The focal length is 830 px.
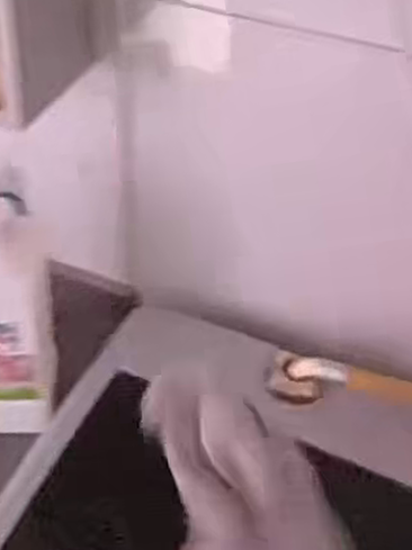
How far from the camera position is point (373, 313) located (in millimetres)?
685

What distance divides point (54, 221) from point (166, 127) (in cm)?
21.0

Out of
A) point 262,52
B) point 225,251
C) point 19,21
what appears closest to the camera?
point 19,21

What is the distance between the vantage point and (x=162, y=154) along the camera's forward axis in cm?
71.9

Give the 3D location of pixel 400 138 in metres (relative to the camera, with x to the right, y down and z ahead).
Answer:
(0.143, -0.102, 0.631)

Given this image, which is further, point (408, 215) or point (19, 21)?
point (408, 215)

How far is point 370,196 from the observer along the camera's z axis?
0.657 m

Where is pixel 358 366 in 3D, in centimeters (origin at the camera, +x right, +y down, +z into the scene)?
(12.2, 7.2, 71.0)

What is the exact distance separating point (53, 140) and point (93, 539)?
38.0 cm

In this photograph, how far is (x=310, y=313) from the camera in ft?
2.316

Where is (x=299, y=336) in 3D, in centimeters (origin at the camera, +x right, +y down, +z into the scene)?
(7.7, 5.0, 72.1)

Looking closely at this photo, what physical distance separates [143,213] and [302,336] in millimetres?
179

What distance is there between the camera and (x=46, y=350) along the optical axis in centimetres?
76.0

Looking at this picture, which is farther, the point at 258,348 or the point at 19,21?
the point at 258,348

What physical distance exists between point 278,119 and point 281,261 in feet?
0.390

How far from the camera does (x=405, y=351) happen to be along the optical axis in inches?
27.13

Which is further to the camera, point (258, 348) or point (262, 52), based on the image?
point (258, 348)

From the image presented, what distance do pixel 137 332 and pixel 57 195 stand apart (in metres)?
0.173

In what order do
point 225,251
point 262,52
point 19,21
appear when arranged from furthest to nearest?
point 225,251
point 262,52
point 19,21

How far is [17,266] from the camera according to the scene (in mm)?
684

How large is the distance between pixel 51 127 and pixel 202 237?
0.697ft

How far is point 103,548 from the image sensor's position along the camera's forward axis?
68.4 centimetres

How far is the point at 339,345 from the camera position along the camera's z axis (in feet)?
2.326
